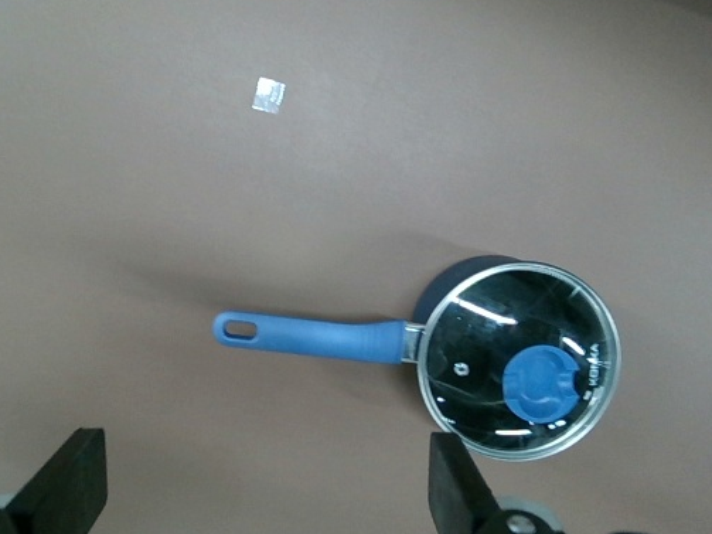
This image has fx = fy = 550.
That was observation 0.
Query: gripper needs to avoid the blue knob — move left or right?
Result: left
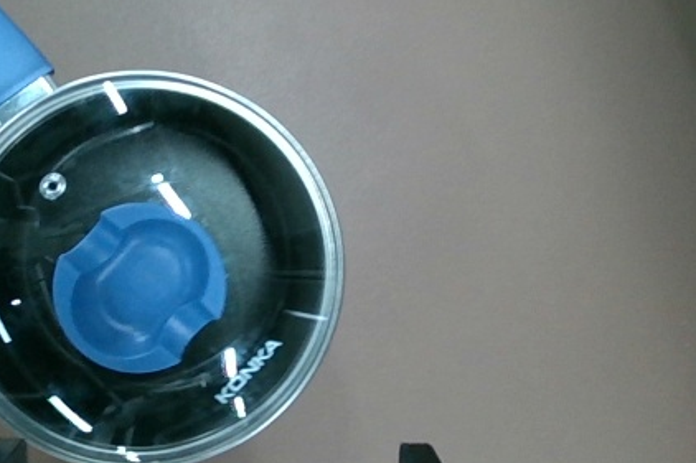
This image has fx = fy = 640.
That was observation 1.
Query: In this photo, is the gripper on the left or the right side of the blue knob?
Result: right
